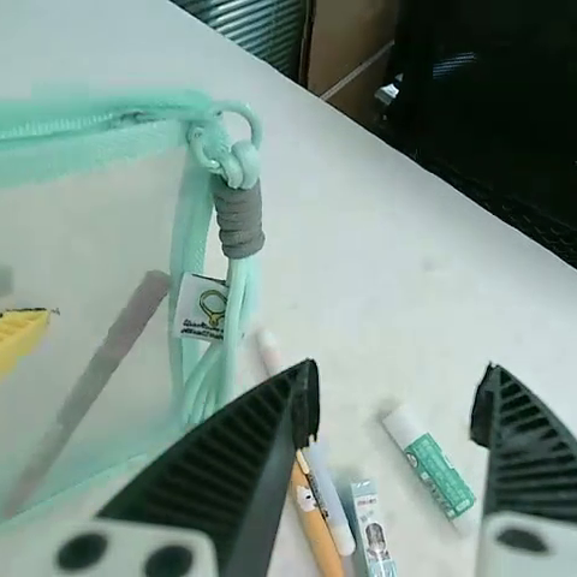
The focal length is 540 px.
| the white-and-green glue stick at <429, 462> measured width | 20 millimetres |
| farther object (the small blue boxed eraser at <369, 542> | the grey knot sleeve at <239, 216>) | the small blue boxed eraser |
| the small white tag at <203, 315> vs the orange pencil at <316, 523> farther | the orange pencil |
